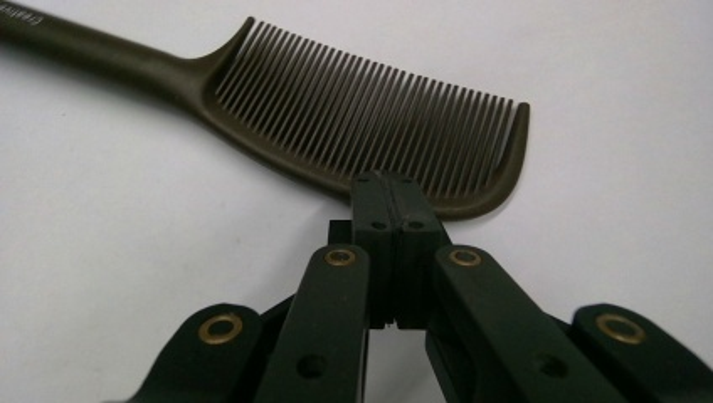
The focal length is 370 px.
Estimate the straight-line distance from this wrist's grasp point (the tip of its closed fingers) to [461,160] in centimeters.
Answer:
2.7

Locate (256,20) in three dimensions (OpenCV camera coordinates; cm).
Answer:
(-4.0, -7.2, 14.3)

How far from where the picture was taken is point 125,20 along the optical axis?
14.6 cm

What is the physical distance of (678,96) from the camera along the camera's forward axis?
0.406 ft

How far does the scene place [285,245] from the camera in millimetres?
112

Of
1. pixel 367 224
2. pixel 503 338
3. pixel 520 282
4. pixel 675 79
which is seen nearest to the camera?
pixel 503 338

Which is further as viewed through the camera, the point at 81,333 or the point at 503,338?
the point at 81,333

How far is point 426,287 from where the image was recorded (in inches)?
3.00

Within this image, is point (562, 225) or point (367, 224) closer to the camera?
point (367, 224)

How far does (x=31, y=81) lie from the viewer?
0.138 metres

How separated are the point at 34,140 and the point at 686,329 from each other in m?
0.215

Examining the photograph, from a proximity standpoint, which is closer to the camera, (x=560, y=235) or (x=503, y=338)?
(x=503, y=338)

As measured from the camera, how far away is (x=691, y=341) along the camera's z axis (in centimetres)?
9.9

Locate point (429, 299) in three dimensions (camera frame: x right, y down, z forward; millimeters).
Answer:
(15, 21, 76)

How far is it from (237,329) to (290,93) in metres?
0.095

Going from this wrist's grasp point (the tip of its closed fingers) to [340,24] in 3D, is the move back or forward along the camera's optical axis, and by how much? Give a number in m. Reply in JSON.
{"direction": "forward", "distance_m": 0.029}

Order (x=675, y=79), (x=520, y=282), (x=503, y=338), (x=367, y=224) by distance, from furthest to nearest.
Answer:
(x=675, y=79)
(x=520, y=282)
(x=367, y=224)
(x=503, y=338)

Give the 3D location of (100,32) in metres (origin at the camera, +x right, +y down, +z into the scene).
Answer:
(-0.094, -0.062, 0.132)

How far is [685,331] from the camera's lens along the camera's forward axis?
0.326 feet

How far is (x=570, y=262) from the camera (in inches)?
4.21

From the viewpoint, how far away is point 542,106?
125 mm

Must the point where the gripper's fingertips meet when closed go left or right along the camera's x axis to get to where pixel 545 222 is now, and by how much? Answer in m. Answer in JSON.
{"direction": "right", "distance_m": 0.048}

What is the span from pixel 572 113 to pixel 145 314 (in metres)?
0.151

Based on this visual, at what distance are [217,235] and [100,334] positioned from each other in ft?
0.141

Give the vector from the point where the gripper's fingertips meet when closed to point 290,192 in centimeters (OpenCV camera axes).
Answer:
(-3.1, -0.5, 0.7)

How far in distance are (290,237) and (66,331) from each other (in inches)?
2.77

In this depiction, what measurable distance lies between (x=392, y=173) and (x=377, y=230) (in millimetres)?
33
